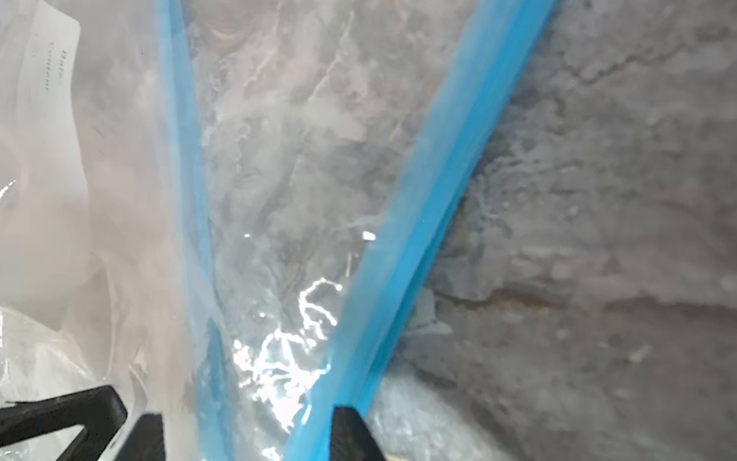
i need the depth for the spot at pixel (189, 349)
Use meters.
0.167 meters
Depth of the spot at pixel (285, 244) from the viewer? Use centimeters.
13.2 centimeters
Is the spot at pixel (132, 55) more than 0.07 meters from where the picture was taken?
Yes
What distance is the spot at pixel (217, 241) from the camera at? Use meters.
0.148 meters
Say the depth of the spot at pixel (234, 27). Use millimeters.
127 millimeters
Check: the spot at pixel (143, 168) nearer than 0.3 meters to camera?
Yes
